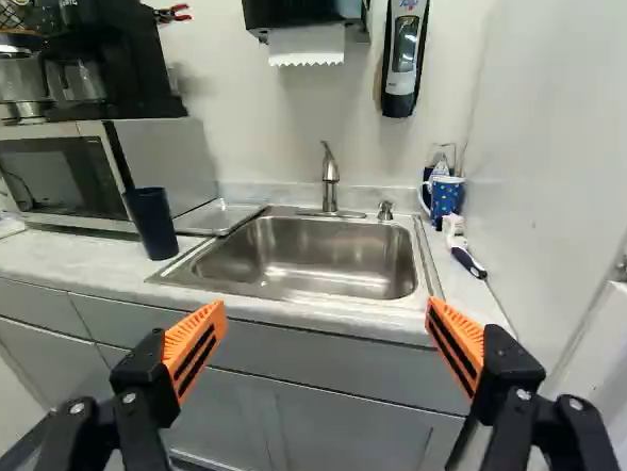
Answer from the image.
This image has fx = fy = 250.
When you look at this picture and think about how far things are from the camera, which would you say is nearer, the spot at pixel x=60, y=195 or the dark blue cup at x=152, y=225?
dark blue cup at x=152, y=225
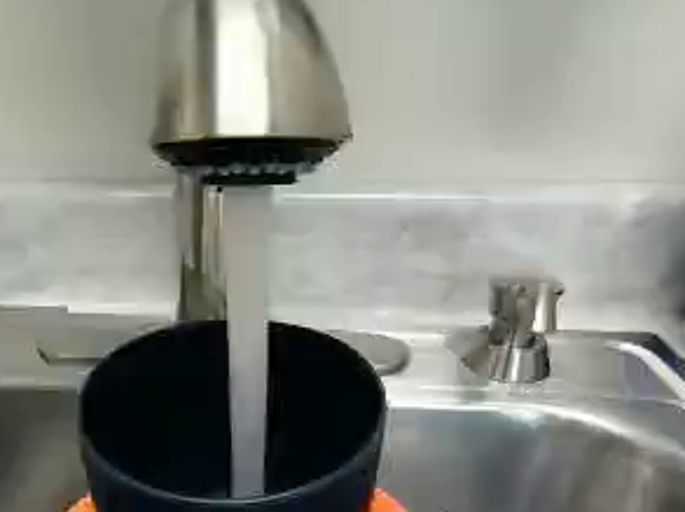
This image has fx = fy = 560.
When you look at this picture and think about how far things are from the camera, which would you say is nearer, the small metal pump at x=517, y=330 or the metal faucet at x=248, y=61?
metal faucet
